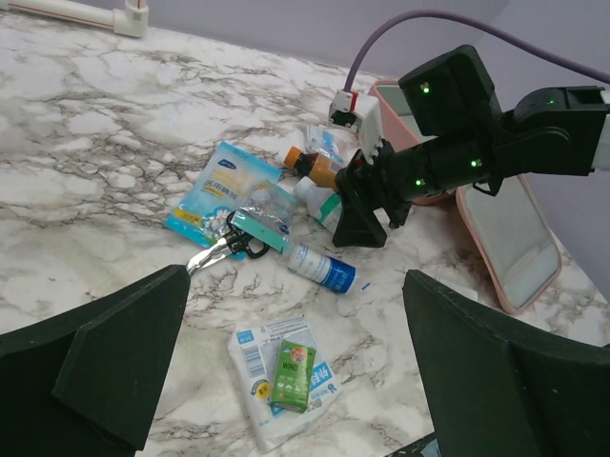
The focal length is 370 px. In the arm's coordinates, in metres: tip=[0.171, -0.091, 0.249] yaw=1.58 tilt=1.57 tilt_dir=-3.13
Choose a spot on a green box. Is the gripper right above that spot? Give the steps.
Green box: at (295, 359)
Going straight down, the gripper lands at: (192, 419)
Error right in the image: about 0.082 m
Error up in the image: about 0.054 m
Image right, in the arm's axes = (cos(yaw), sin(yaw)) = (cos(1.58), sin(1.58)) = (-0.009, 1.000)
Image up, in the arm's axes = (-sin(yaw), cos(yaw)) = (-1.000, -0.009)
Move = error right * image right + error up * image up = 0.082 * (-0.009, 1.000) + 0.054 * (-1.000, -0.009) = (-0.055, 0.082) m
Target = tip + move = (0.171, -0.091) + (-0.055, 0.082) = (0.116, -0.009) m
Length of the move = sqrt((-0.055)^2 + 0.082^2) = 0.099 m
Lined up (within 0.02 m)? 0.099 >= 0.02, so no
